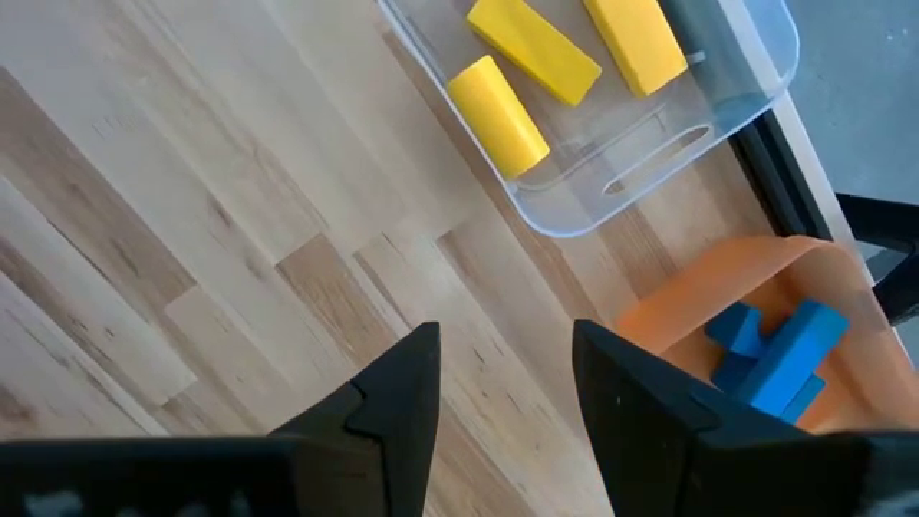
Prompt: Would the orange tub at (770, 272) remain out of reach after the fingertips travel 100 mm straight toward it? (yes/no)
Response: Yes

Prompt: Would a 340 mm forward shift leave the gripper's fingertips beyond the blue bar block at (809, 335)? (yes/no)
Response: Yes

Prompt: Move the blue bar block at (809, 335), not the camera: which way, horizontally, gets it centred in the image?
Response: Left

